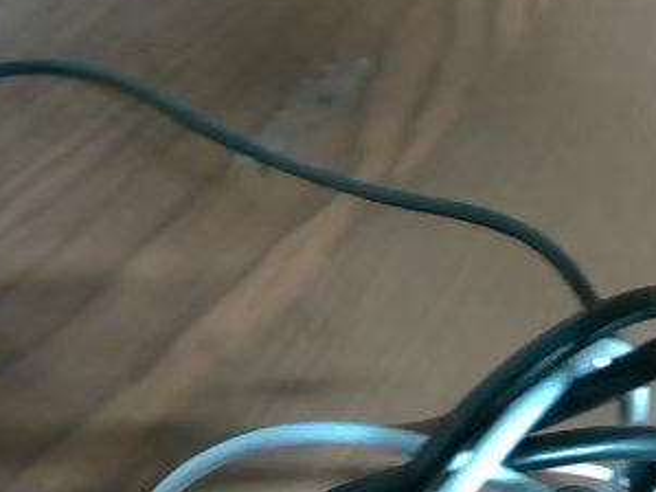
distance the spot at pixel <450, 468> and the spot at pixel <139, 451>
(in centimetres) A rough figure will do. 14 centimeters
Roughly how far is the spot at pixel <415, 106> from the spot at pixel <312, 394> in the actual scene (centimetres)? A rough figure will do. 14 centimeters
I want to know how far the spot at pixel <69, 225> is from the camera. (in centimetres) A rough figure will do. 24 centimeters
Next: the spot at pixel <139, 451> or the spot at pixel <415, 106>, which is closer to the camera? The spot at pixel <139, 451>
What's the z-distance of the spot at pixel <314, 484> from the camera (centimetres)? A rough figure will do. 22 centimeters
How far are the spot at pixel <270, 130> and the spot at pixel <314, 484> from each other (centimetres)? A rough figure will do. 13 centimeters
